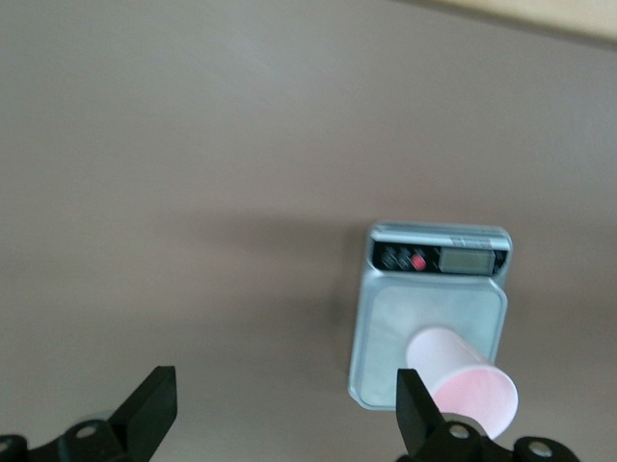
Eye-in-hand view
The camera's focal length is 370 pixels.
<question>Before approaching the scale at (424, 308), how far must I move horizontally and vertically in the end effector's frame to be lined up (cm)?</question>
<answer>12.5 cm right, 3.1 cm down</answer>
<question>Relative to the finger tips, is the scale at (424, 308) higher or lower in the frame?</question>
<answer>Higher</answer>
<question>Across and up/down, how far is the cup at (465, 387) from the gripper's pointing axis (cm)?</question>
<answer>13.5 cm right, 7.3 cm down</answer>
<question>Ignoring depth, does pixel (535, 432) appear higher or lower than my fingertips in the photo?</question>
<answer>Lower</answer>
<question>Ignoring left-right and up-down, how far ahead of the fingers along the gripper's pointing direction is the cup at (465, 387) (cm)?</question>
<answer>About 13.1 cm</answer>
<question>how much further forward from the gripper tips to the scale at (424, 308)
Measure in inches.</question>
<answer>About 8.4 in</answer>
